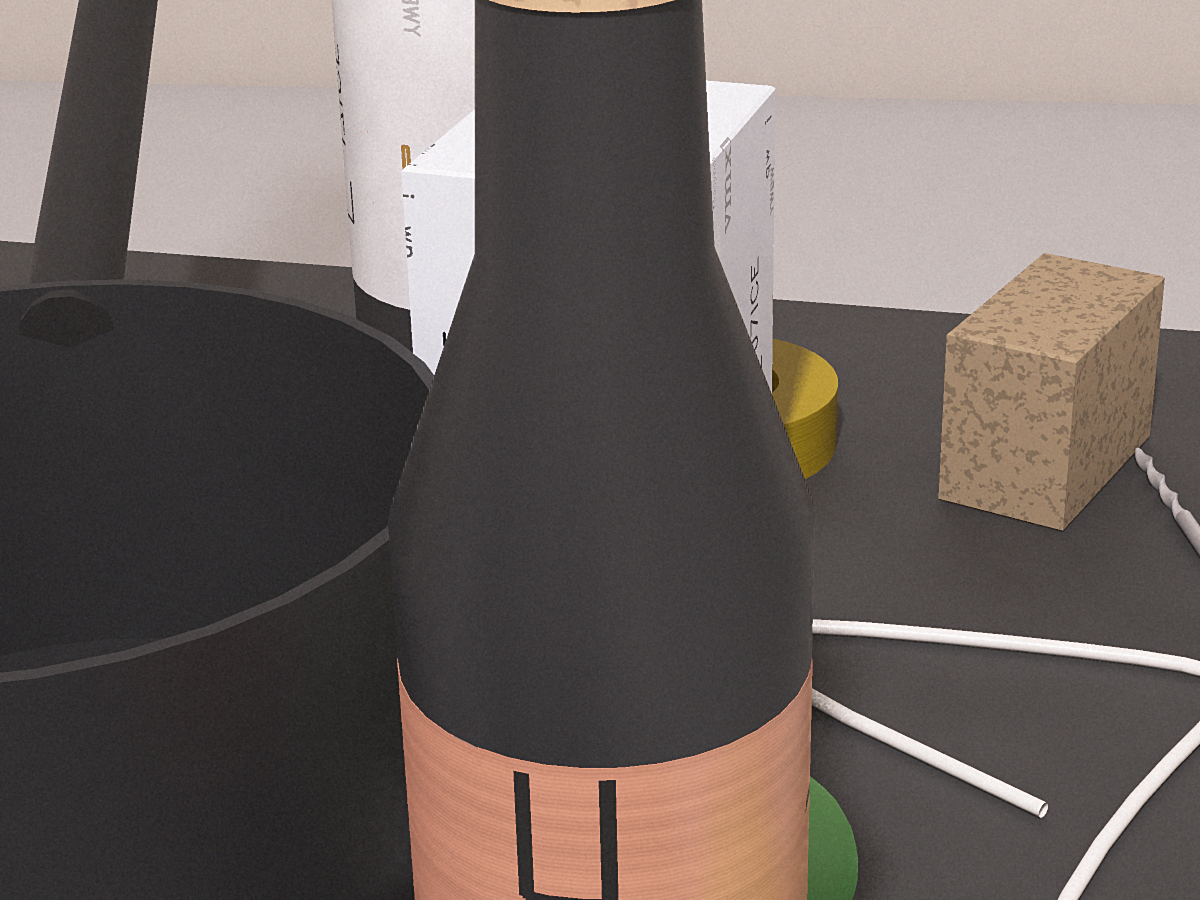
- the box at column 1049, row 389 or the point at column 1170, row 331 nearer camera: The box at column 1049, row 389.
- extra camera distance the point at column 1, row 94 compared to the point at column 1109, row 508: 2.8 meters.
- distance camera to the point at column 974, row 216: 2.9 meters.
- farthest of the point at column 317, row 329 and the point at column 1111, row 152: The point at column 1111, row 152.
